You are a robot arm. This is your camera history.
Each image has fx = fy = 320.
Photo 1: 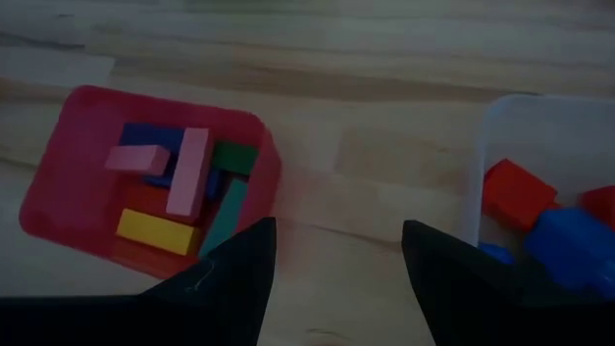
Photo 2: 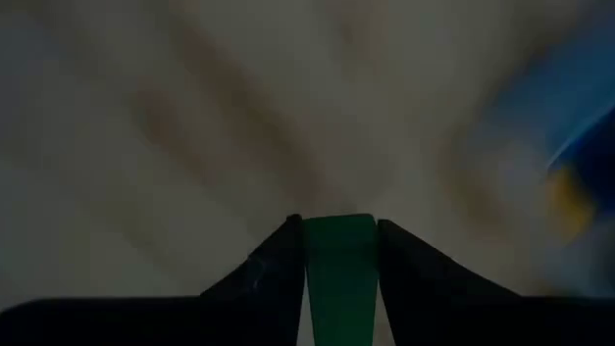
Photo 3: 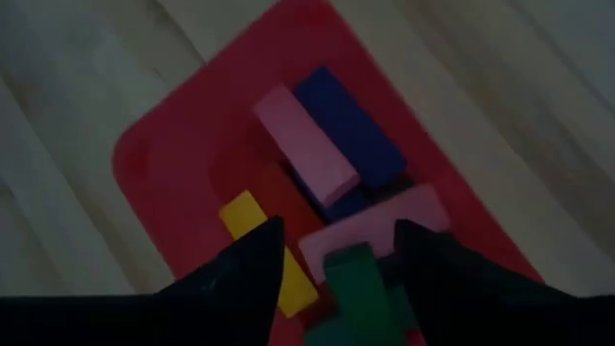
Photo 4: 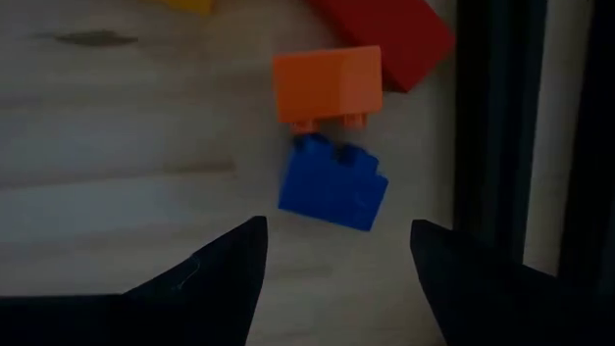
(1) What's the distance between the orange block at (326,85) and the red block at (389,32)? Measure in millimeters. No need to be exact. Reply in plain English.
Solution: I get 32 mm.
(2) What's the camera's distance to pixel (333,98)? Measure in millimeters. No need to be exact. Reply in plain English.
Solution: It's roughly 95 mm from the lens.
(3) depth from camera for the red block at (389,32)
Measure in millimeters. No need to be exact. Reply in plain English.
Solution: 105 mm.
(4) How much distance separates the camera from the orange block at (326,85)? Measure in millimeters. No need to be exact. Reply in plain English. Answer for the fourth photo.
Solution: I'd estimate 94 mm.
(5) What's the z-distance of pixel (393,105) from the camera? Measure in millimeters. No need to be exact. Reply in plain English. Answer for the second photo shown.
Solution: Close to 160 mm.
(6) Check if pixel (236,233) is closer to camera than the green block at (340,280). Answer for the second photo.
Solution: no
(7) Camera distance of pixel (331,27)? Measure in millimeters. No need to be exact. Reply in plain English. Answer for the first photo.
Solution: The camera is 306 mm from pixel (331,27).
